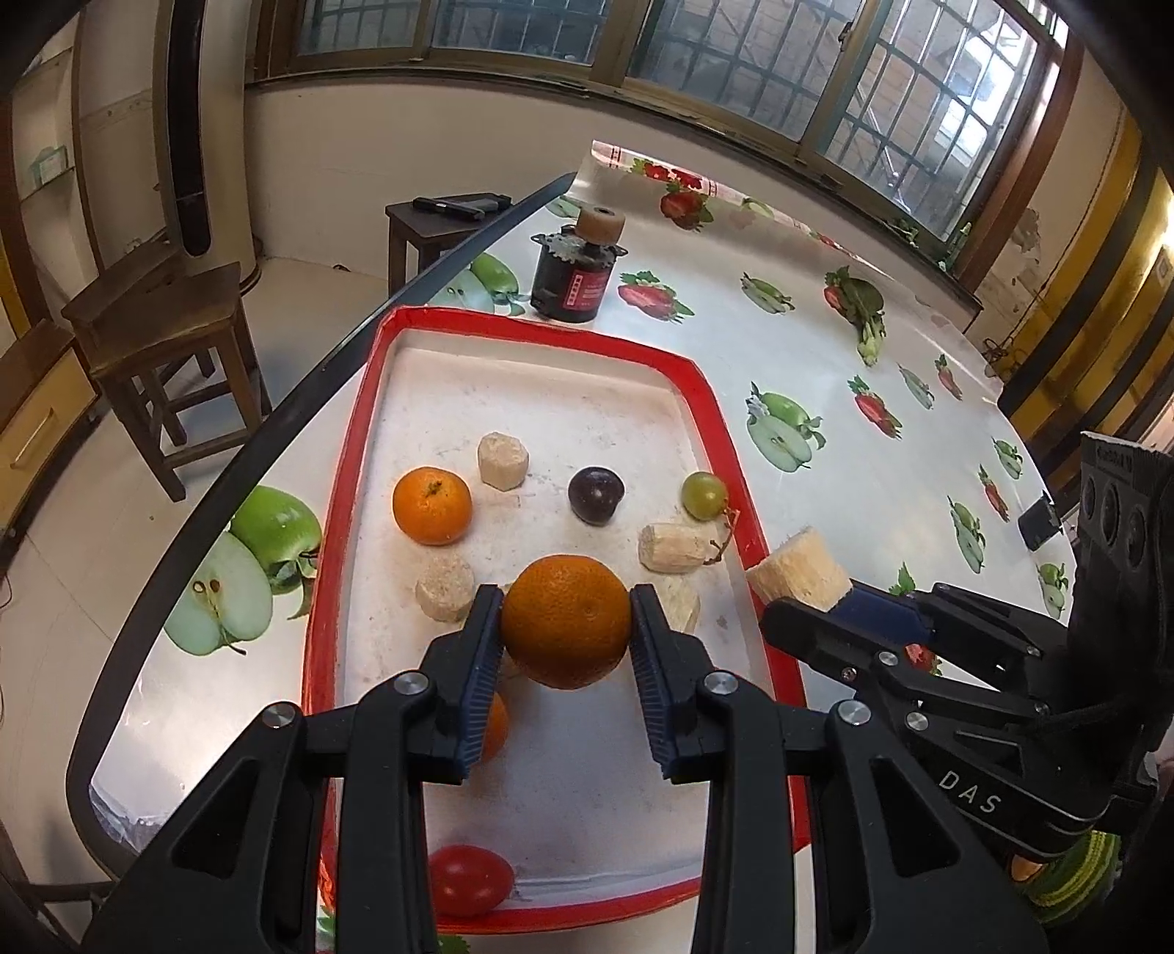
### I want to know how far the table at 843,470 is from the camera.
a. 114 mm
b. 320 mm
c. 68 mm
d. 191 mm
b.

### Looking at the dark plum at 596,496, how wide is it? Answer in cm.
2.6 cm

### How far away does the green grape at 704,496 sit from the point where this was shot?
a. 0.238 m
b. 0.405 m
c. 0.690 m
a.

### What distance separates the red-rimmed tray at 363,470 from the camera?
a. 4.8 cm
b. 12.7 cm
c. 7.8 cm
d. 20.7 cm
d.

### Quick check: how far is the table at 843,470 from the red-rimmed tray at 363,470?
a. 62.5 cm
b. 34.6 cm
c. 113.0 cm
b.

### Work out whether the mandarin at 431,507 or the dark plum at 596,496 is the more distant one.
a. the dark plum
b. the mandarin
a.

